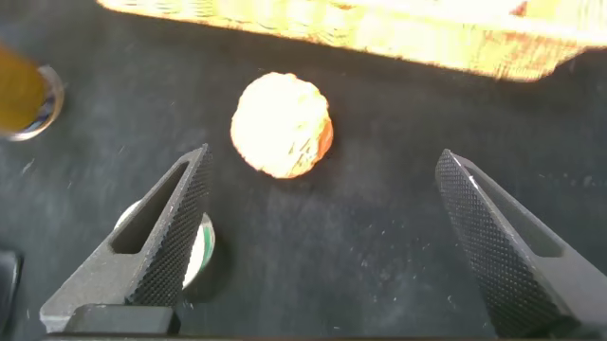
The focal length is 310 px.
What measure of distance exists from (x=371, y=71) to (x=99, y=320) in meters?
0.247

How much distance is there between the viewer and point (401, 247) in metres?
0.246

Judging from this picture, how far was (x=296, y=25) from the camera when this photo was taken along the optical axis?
237 millimetres

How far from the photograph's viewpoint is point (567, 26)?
0.627ft

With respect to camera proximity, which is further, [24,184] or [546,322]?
[24,184]

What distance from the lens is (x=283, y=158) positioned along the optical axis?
208 millimetres

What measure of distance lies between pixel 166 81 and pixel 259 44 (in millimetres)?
84

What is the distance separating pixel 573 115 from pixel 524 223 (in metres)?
0.239

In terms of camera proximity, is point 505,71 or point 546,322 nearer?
point 546,322

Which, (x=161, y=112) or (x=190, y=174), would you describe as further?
(x=161, y=112)

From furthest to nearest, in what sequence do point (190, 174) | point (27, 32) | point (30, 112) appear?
point (27, 32) → point (30, 112) → point (190, 174)

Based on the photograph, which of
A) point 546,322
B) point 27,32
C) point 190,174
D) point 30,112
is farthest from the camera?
point 27,32

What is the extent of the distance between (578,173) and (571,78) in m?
0.080

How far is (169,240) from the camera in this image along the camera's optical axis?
0.290 ft

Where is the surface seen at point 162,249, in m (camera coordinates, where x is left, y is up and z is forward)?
(0.038, -0.021, 0.084)

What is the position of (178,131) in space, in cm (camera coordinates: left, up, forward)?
(10.1, 3.5, 25.3)

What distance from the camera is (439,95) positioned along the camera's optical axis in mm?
255

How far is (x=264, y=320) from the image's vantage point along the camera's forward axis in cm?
24.2

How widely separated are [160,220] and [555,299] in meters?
0.101

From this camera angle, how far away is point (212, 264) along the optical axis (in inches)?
9.63

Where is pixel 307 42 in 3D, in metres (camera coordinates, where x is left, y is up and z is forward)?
(-0.005, 0.111, 0.258)

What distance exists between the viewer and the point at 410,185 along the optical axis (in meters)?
0.250

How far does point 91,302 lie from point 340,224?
7.77 inches
